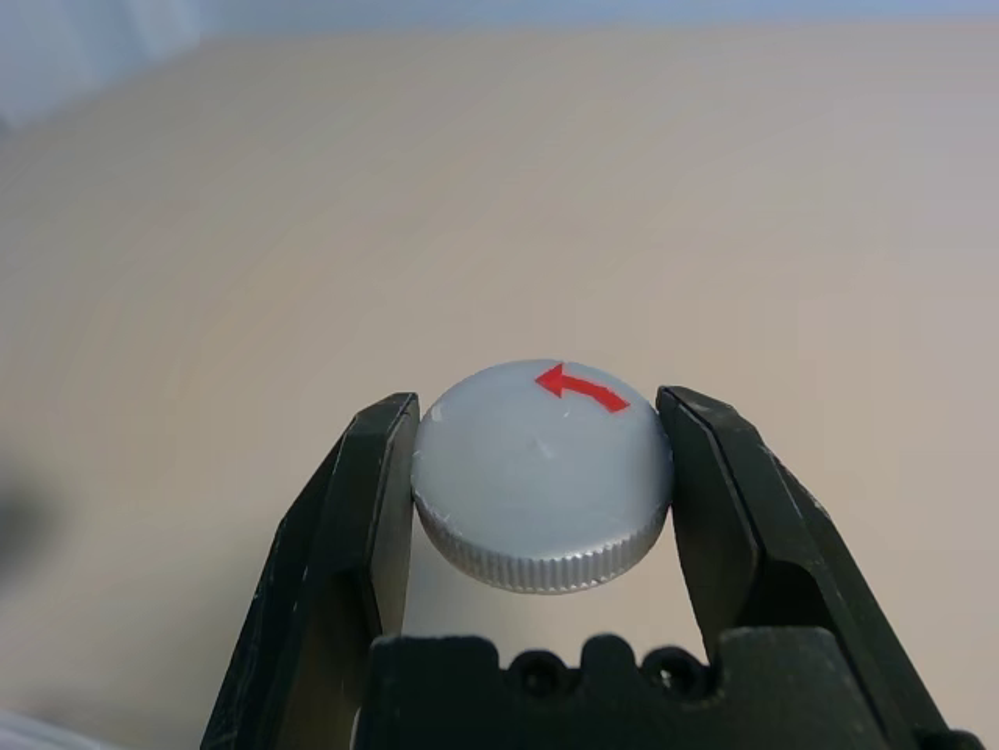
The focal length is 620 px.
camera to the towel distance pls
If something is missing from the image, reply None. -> None
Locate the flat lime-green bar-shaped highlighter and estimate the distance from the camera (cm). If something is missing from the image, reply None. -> None
